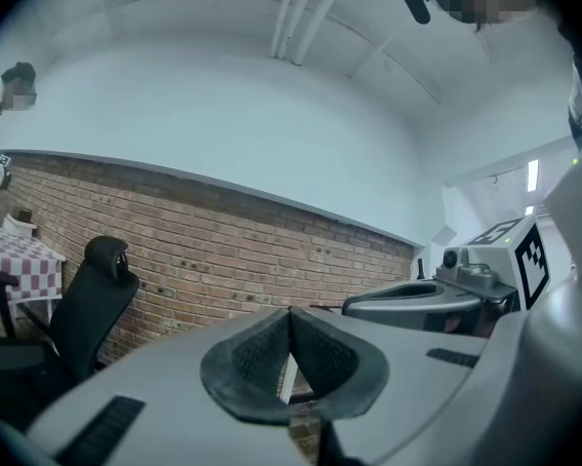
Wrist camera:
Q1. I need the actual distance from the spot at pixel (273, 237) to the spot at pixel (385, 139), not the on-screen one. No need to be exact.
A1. around 1.41 m

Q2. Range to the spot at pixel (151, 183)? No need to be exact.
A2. around 0.70 m

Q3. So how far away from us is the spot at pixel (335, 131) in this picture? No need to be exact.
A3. around 1.01 m

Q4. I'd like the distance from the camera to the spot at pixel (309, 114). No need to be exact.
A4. around 0.96 m

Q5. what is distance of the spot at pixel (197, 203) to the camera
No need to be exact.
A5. around 0.79 m

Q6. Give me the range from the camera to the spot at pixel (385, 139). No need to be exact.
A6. around 1.23 m

